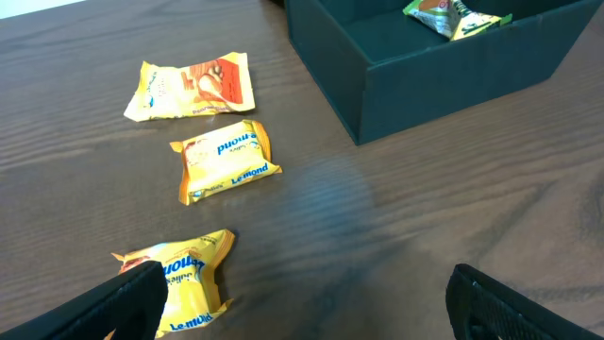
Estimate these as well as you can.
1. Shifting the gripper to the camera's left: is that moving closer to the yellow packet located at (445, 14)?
no
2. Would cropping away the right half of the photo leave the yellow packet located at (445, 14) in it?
no
